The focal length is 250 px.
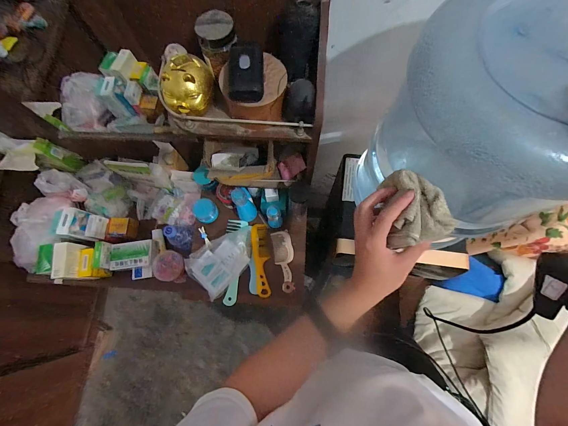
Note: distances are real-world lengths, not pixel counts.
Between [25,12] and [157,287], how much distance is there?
136.1cm

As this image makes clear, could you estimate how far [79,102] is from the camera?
0.904 m

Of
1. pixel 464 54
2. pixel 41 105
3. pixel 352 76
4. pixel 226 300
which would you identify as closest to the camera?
pixel 464 54

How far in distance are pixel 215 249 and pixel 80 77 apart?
32.59 inches

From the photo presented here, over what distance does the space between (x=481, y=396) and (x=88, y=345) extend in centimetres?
177.7

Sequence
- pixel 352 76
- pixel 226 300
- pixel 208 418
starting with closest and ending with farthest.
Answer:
pixel 208 418
pixel 352 76
pixel 226 300

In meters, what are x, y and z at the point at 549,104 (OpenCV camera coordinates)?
(0.235, -0.096, 0.225)

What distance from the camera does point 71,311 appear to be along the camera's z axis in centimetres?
128.7

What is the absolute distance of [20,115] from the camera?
2.237 ft

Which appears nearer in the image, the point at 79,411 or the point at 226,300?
the point at 226,300

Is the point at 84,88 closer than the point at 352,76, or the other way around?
the point at 352,76

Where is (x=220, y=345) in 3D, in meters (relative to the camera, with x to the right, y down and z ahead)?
(-0.350, 0.734, 1.406)

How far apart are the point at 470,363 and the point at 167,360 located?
4.640 feet

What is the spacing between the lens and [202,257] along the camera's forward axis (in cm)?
70.5

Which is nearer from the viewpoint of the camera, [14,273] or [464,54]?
[464,54]

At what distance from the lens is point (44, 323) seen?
1.201 metres

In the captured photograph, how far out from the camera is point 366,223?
35.3cm

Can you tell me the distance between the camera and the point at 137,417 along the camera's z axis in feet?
4.386

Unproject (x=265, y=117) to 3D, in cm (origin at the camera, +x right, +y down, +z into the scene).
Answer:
(-3.1, -15.7, 41.6)

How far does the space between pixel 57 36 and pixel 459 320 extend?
203.9cm

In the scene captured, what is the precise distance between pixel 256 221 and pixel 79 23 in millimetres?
1391

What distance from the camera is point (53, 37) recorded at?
1148 millimetres

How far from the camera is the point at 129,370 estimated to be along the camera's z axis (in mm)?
1379
